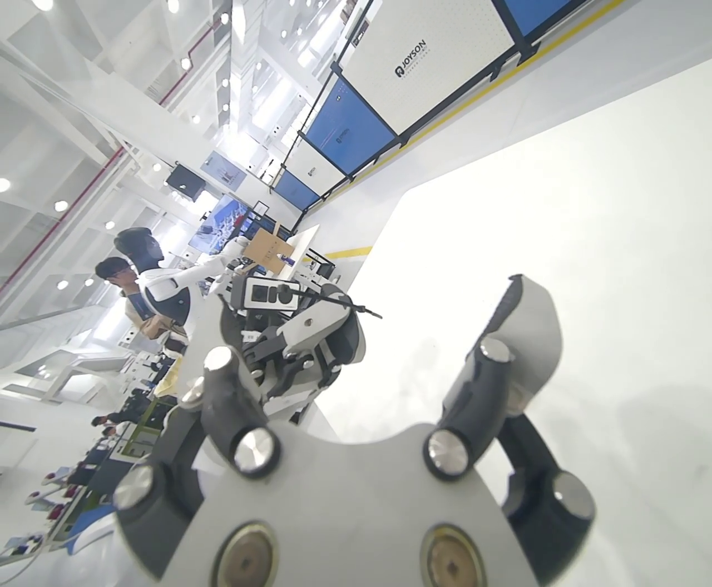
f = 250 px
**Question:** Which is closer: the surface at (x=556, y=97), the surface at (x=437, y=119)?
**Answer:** The surface at (x=556, y=97).

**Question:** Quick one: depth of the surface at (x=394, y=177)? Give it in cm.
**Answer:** 303 centimetres.

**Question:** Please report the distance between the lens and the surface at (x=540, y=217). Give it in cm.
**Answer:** 33 centimetres.

